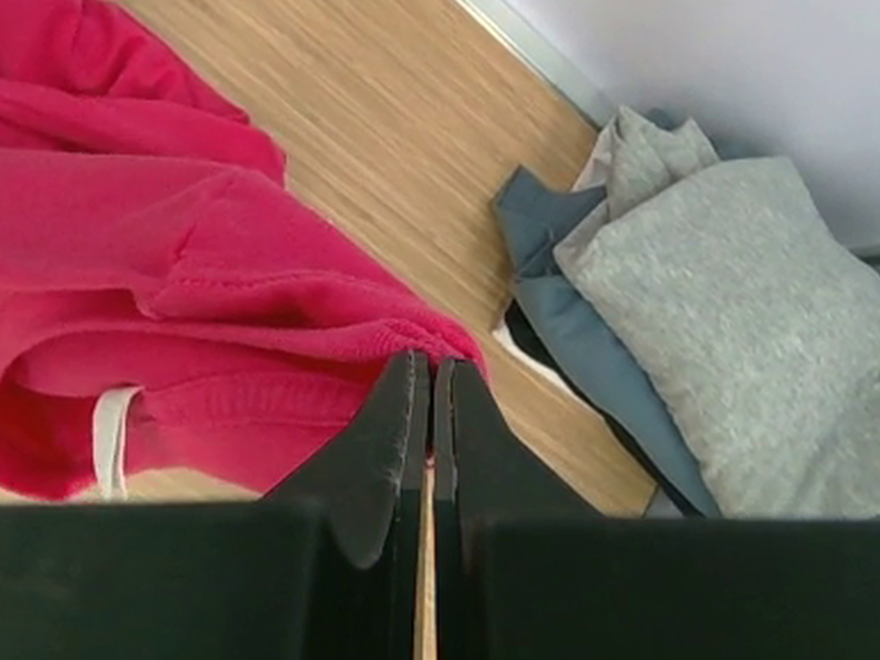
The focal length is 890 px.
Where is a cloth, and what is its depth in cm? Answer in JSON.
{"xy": [801, 378], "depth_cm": 48.4}
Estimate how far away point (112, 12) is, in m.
0.453
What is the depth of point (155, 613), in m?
0.032
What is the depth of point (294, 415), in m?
0.185
